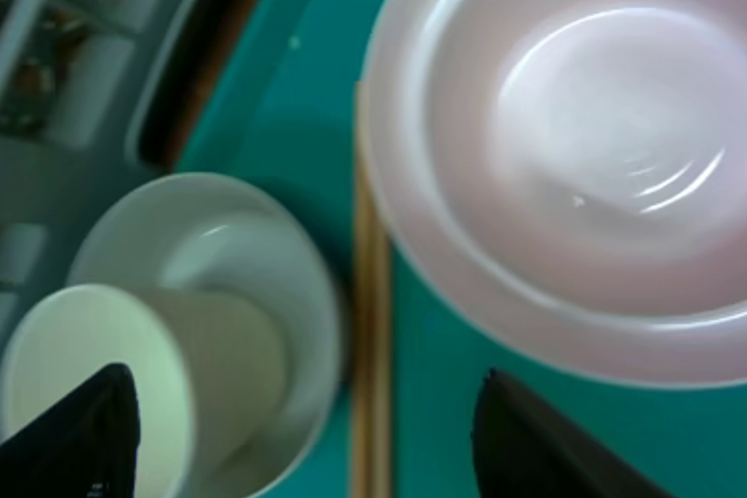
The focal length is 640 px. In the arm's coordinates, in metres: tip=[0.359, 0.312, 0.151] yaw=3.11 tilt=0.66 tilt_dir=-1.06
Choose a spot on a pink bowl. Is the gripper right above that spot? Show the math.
Pink bowl: pixel (647, 109)
Going straight down, the gripper lands at: (453, 312)
Error right in the picture ≈ 0.066 m
Error up in the picture ≈ 0.070 m
Picture right, in the arm's axes = (cos(yaw), sin(yaw)) = (cos(3.11), sin(3.11)) = (-1.000, 0.032)
Picture up, in the arm's axes = (-sin(yaw), cos(yaw)) = (-0.032, -1.000)
Move = error right · picture right + error up · picture up = 0.066 · (-1.000, 0.032) + 0.070 · (-0.032, -1.000) = (-0.068, -0.068) m
New position = tip + move = (0.359, 0.312) + (-0.068, -0.068) = (0.291, 0.244) m
Length of the move = √((-0.068)² + (-0.068)²) = 0.096 m
Lined up (within 0.02 m)? 0.096 ≥ 0.02, so no
